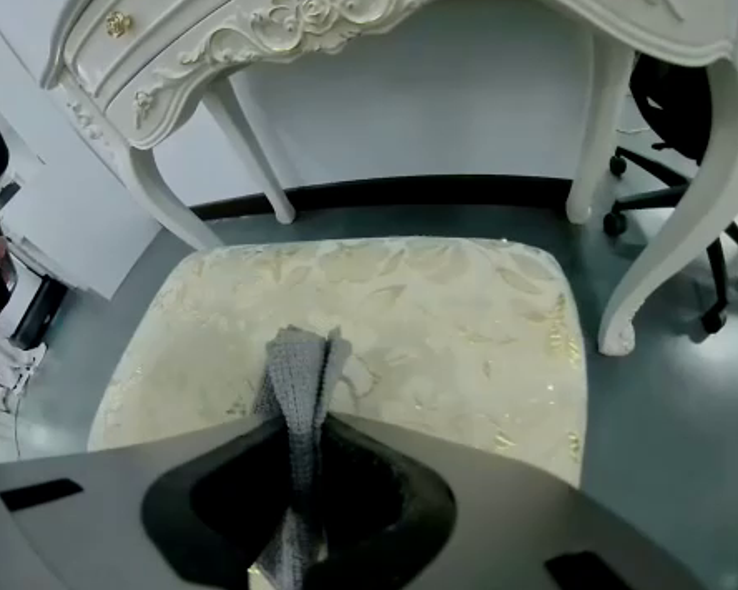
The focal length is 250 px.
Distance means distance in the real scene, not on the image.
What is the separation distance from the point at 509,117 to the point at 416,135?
0.249 meters

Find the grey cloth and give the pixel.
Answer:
(301, 376)

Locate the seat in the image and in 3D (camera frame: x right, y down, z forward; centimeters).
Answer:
(449, 333), at (3.9, 1.8, 12.3)

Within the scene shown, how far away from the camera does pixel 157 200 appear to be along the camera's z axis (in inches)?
15.11

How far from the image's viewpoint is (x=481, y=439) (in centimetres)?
9.6

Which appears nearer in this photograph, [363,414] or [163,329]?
[363,414]

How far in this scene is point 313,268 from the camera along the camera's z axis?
16.3cm

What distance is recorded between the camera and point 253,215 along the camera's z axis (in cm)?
100.8

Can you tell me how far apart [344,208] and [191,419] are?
34.25 inches

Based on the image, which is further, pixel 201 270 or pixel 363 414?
pixel 201 270

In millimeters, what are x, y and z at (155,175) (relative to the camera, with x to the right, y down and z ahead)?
(-427, -252, 366)

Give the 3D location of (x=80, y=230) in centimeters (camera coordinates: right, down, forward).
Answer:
(-147.4, -34.2, 74.9)

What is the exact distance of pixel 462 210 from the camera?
778 mm

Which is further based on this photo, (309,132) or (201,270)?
(309,132)

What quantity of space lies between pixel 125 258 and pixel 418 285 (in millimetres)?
1667

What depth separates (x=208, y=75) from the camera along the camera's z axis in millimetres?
194

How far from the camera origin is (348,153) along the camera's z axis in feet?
2.351

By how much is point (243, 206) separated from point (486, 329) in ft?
3.669

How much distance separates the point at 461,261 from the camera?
5.70 inches
